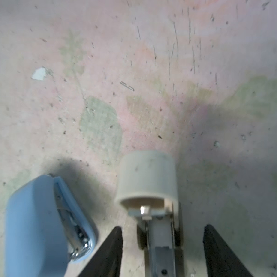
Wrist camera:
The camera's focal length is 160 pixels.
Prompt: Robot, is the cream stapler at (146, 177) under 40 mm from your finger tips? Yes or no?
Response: no

